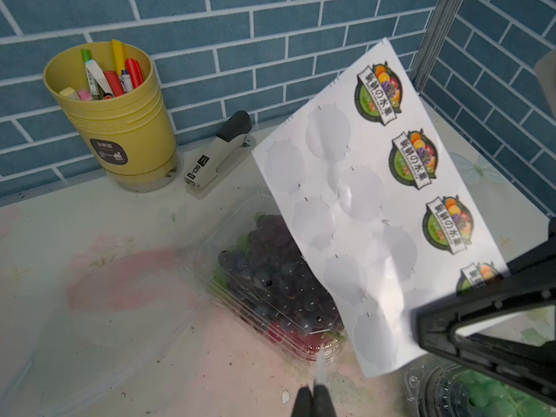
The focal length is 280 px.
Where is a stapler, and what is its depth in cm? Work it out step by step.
Position in the image: (219, 155)
Opposite edges: (194, 195), (250, 119)
Apparent span = sqrt((250 - 194)^2 + (195 - 119)^2) = 94 px
True span ≈ 14.8 cm
Distance = focal length * true span / apparent span = 280 * 14.8 / 94 = 44.1 cm
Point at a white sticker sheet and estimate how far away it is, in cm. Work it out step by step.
Position in the image: (372, 220)
Opposite edges: (301, 252), (458, 169)
Apparent span = sqrt((458 - 301)^2 + (252 - 169)^2) = 178 px
True span ≈ 8.4 cm
Distance = focal length * true span / apparent span = 280 * 8.4 / 178 = 13.2 cm
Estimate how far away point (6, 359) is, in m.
0.307
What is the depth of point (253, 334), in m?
0.355
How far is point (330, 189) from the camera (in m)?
0.139
